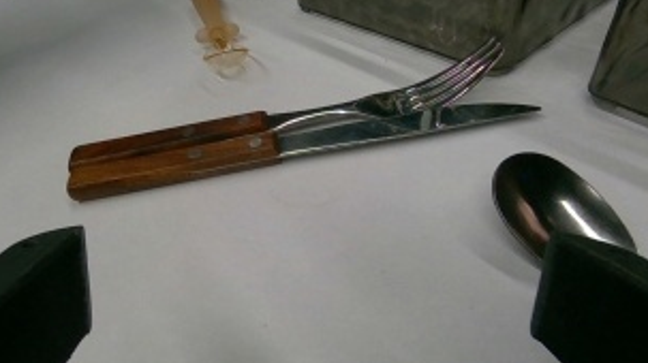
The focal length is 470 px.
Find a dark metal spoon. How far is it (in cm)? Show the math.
Pixel: (559, 201)
Edge pixels: (526, 249), (589, 186)
Span in the image = √((589 - 526)² + (249 - 186)²) = 89 px
Physical span ≈ 2.9 cm
Depth = focal length · physical span / span in the image = 470 · 2.9 / 89 = 15.3 cm
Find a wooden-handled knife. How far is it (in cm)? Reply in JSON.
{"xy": [281, 148], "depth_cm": 20.3}
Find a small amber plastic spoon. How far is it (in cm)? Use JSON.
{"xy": [217, 24], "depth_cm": 30.0}
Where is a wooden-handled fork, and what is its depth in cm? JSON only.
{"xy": [324, 116], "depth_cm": 20.9}
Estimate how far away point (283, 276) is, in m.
0.163
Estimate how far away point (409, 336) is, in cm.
13.8
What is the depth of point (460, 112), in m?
0.195
